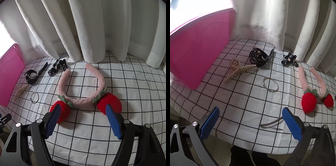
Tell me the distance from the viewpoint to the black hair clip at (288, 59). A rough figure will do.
Roughly 290mm.
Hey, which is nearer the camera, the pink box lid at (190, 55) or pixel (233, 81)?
That would be the pink box lid at (190, 55).
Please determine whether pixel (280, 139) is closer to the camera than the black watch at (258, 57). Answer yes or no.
Yes.
